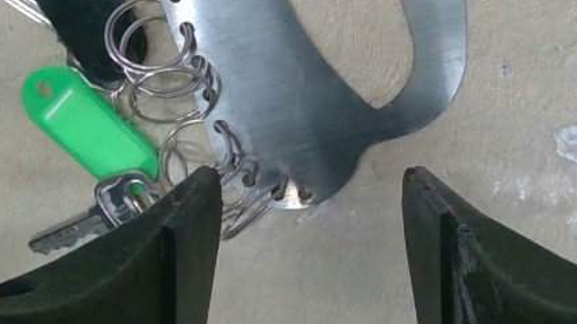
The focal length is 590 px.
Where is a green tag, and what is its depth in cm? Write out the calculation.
Pixel: (77, 119)
Edge pixels: (32, 75), (131, 170)
Apparent span = sqrt((131 - 32)^2 + (170 - 75)^2) = 137 px
True span: about 4.1 cm
Distance = focal length * true span / apparent span = 590 * 4.1 / 137 = 17.7 cm
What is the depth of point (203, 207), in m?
0.123
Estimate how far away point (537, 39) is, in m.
0.159
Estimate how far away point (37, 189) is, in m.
0.189
